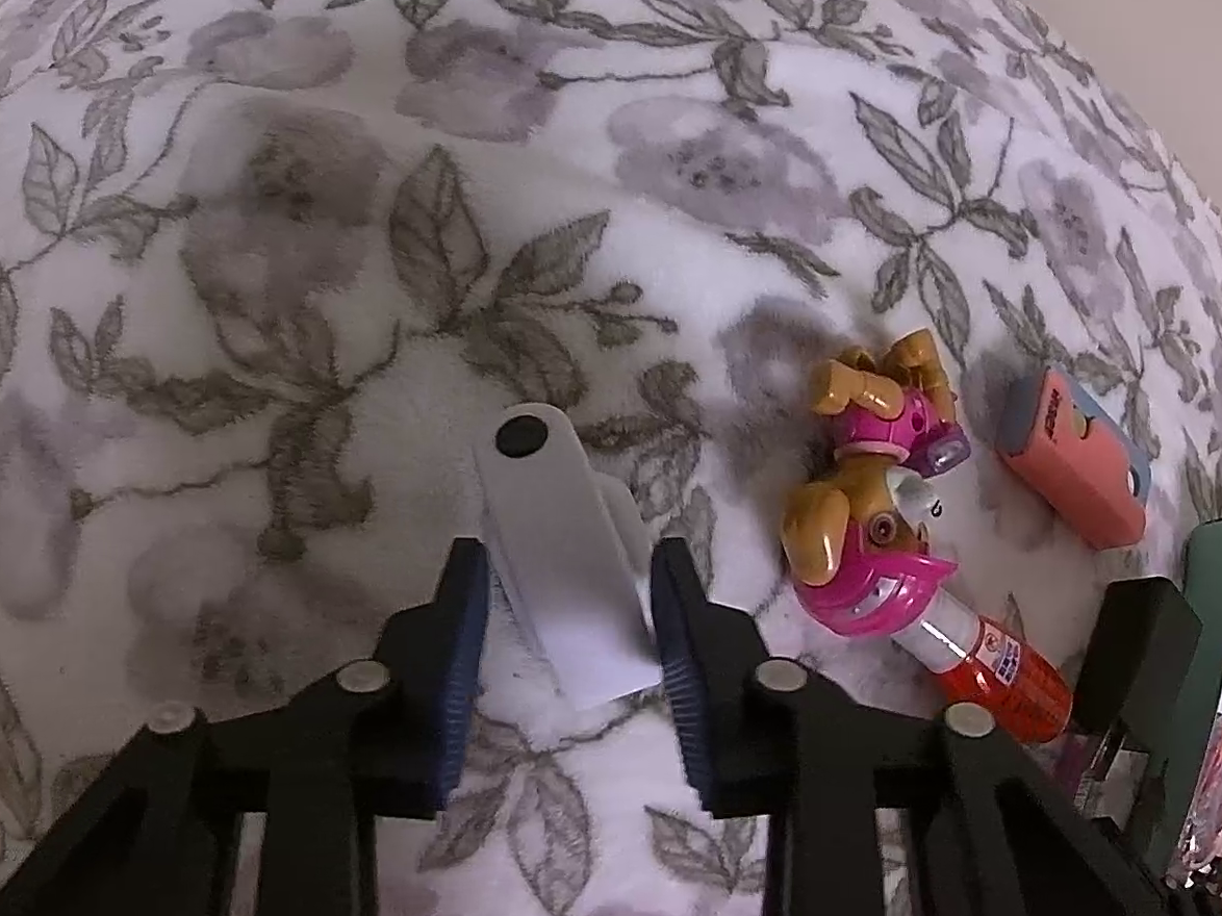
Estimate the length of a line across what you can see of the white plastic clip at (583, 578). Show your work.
True size ≈ 6.4 cm
Edge pixels: (508, 408), (635, 694)
Size in pixels = sqrt((635 - 508)^2 + (694 - 408)^2) = 313 px
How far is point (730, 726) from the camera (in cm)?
7.2
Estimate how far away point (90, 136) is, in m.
0.164
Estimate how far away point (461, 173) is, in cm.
16.4
